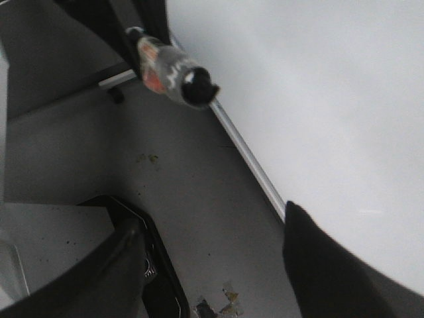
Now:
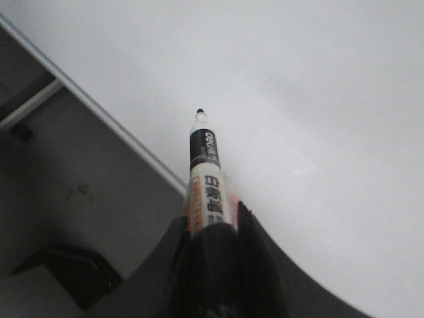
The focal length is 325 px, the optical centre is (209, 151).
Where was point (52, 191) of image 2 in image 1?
[126, 150]
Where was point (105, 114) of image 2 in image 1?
hidden
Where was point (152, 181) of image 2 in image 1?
[214, 168]
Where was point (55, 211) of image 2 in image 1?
[125, 169]
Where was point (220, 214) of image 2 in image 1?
moved
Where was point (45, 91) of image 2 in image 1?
hidden
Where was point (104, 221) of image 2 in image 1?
[162, 191]
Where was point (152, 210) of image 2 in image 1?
[207, 195]
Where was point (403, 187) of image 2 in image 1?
out of view
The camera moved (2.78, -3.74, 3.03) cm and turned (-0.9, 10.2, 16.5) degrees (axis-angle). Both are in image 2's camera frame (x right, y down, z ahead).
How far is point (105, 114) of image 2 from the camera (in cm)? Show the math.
In image 1: hidden, so can't triangulate
Depth by eye ~ 45.2 cm
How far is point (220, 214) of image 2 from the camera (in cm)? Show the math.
In image 1: it moved, so can't triangulate
Depth by eye ~ 10.9 cm
